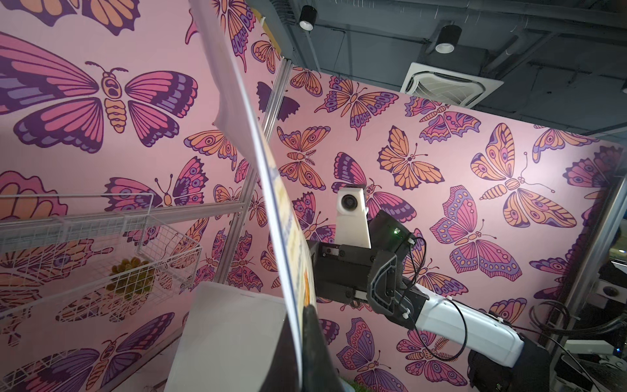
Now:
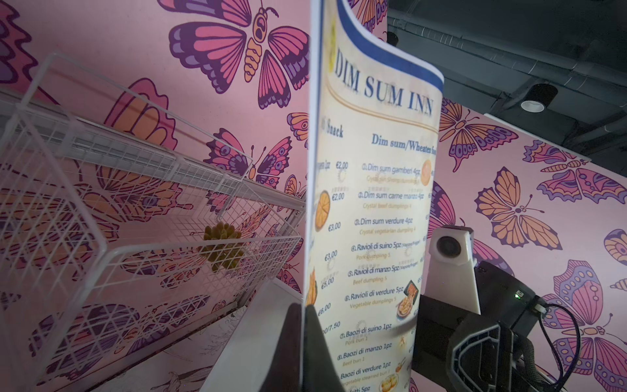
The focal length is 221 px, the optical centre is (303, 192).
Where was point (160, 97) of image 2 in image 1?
[30, 179]
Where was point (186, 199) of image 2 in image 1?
[102, 245]
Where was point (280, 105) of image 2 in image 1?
[170, 136]
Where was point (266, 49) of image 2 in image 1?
[129, 100]
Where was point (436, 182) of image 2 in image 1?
[345, 153]
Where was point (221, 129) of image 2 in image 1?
[112, 179]
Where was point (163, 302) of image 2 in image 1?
[120, 333]
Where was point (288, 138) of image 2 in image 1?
[195, 158]
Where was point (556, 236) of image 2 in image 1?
[439, 171]
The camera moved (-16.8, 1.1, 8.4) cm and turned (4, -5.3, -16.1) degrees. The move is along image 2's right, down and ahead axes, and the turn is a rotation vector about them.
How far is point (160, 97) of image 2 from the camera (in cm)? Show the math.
In image 1: (30, 179)
Lens distortion: small
Corrected for the turn = (30, 179) rotated by (-4, 5.3, 16.1) degrees = (89, 130)
Disparity in x = 89 - 160 = -71 px
Pixels from centre = 89 - 303 = -214 px
Depth = (focal length * move right - pixels from centre * move ahead) / disparity = (221 * (-16.8) - (-214) * 8.4) / (-71) = (-3712.8 - (-1797.6)) / (-71) = -1915.2 / (-71) = 27.0 cm
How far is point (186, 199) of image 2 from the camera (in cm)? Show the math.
In image 1: (102, 245)
Lens distortion: small
Corrected for the turn = (102, 245) rotated by (-4, 5.3, 16.1) degrees = (127, 205)
Disparity in x = 127 - 186 = -59 px
Pixels from centre = 127 - 303 = -176 px
Depth = (focal length * move right - pixels from centre * move ahead) / disparity = (221 * (-16.8) - (-176) * 8.4) / (-59) = (-3712.8 - (-1478.4)) / (-59) = -2234.4 / (-59) = 37.9 cm
